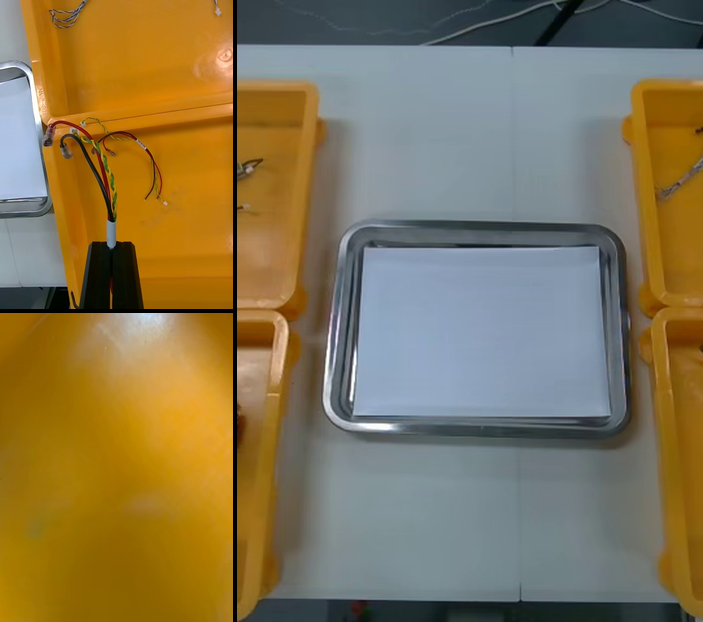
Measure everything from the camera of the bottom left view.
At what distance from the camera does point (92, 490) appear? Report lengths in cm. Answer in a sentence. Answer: From where the picture was taken, point (92, 490) is about 9.6 centimeters away.
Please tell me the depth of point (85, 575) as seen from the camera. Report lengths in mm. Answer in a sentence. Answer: The depth of point (85, 575) is 99 millimeters.
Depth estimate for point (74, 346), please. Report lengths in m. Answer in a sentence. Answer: The estimated depth of point (74, 346) from the camera is 0.090 meters.
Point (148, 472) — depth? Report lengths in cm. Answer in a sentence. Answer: Point (148, 472) sits 9.5 centimeters from the camera.
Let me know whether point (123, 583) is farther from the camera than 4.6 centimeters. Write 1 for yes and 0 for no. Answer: 1
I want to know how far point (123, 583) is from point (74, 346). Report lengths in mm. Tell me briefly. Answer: Straight-line distance, point (123, 583) to point (74, 346): 56 millimeters.
